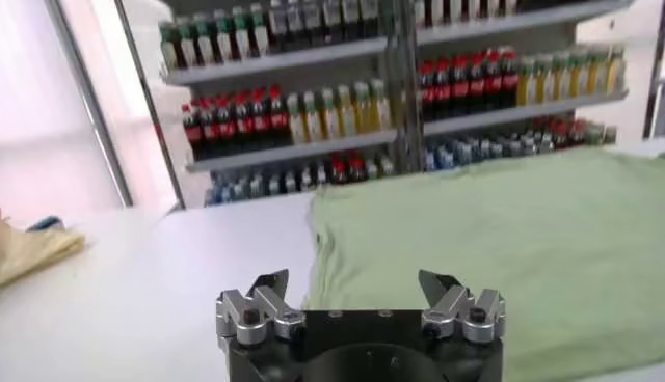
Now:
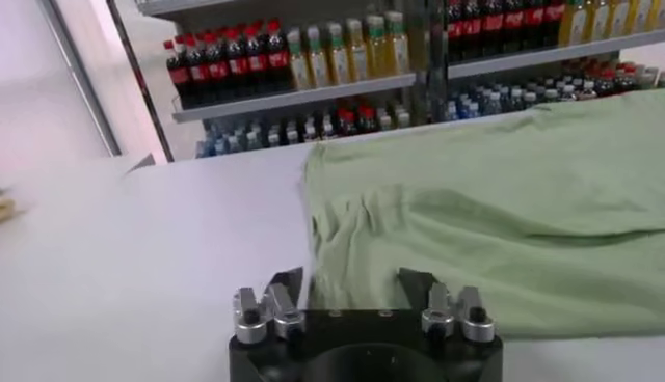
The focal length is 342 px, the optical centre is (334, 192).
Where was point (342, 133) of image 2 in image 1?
[335, 181]
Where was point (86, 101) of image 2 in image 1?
[104, 154]
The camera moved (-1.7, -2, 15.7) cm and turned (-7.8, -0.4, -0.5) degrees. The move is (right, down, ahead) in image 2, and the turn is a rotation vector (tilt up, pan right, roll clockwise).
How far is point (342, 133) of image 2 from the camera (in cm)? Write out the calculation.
Match in image 1: (335, 181)
Lens distortion: small
Corrected for the turn = (335, 181) rotated by (7.8, 0.4, 0.5) degrees = (338, 134)
Disparity in x = 338 - 342 = -4 px, too small to triangulate
Depth ~ 133.8 cm
